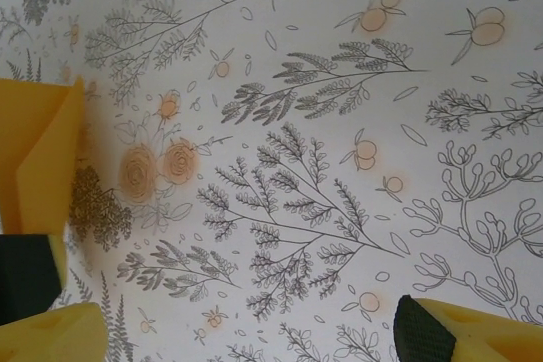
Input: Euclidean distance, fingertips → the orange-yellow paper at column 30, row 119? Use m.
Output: My estimate: 0.246 m.
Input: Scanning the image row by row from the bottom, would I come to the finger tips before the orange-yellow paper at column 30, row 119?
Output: Yes.
